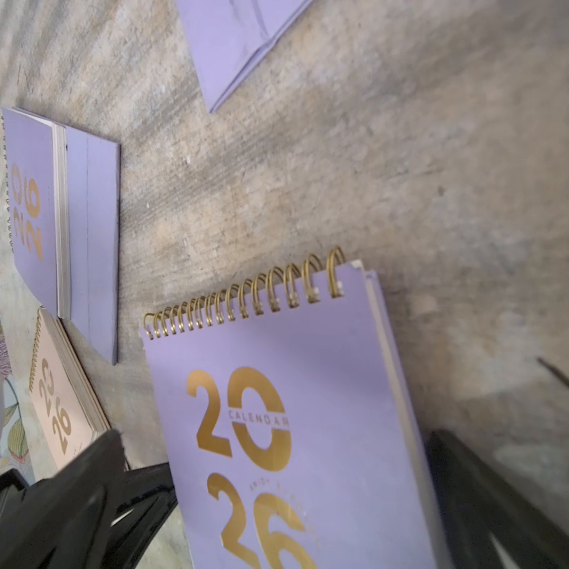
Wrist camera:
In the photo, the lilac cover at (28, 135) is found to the left of the gripper.
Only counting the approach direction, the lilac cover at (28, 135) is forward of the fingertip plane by 21.8 centimetres.
